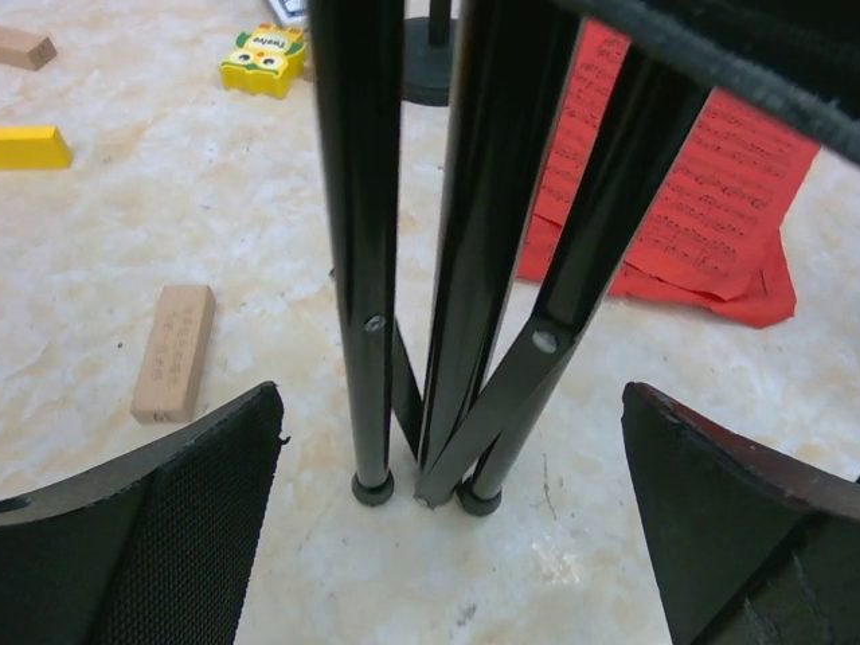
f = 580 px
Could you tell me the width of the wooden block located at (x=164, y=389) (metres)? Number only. 0.028
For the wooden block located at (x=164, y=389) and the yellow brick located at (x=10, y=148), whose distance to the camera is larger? yellow brick
